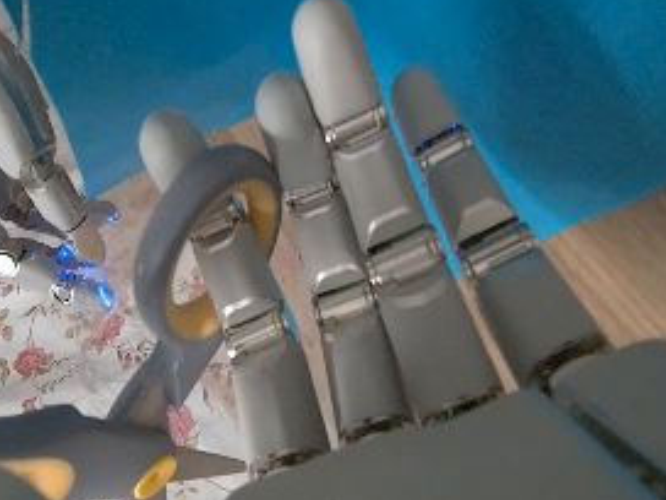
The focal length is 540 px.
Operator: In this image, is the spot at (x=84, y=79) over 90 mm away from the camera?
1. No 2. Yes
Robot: 2
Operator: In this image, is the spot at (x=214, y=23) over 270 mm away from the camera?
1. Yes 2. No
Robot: 2
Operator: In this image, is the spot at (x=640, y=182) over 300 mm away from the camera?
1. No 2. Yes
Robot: 1
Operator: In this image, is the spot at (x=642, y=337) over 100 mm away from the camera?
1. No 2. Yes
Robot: 2
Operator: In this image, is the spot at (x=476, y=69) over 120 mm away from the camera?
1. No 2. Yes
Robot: 2
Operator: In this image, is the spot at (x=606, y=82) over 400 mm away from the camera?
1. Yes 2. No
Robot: 2
